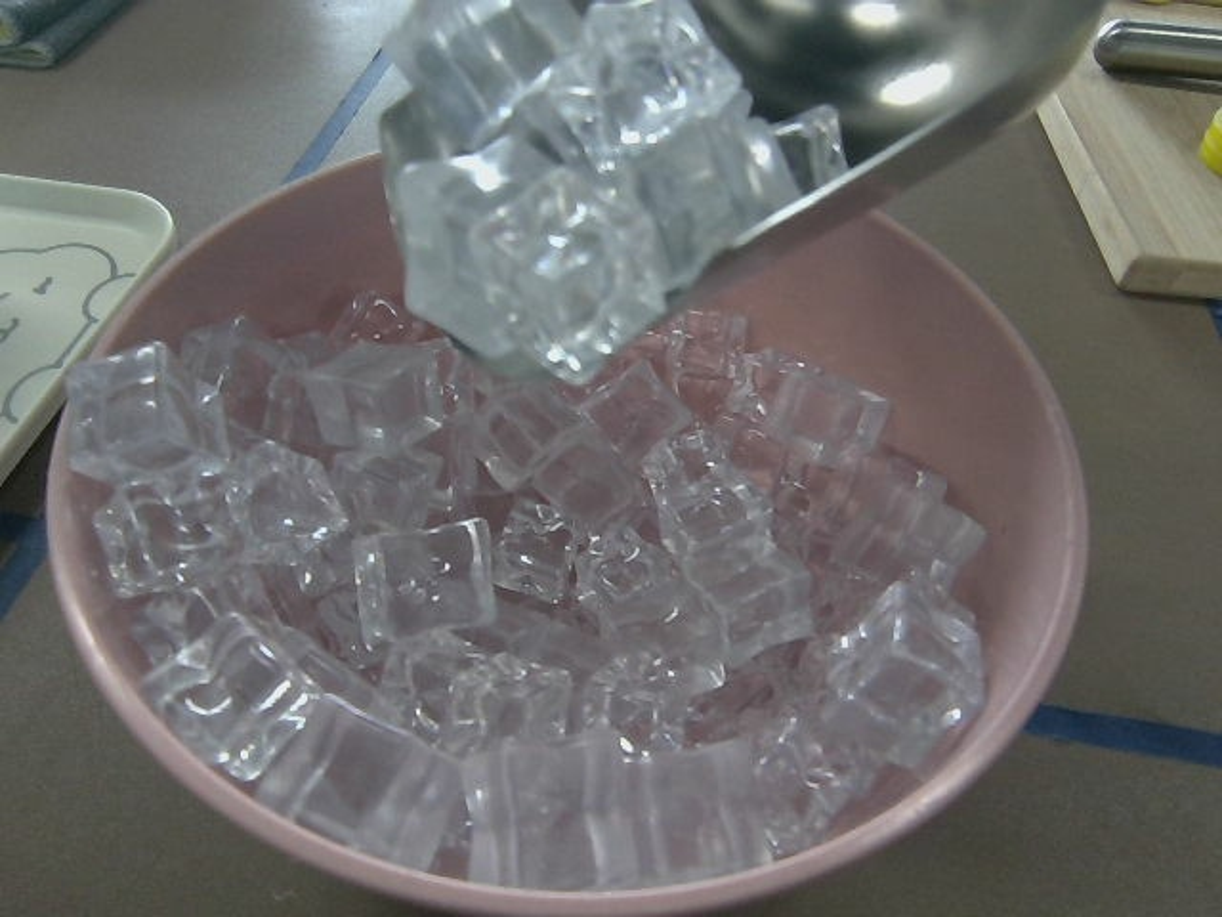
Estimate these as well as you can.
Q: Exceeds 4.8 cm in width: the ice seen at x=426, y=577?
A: no
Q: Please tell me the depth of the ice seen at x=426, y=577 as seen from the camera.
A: around 18.8 cm
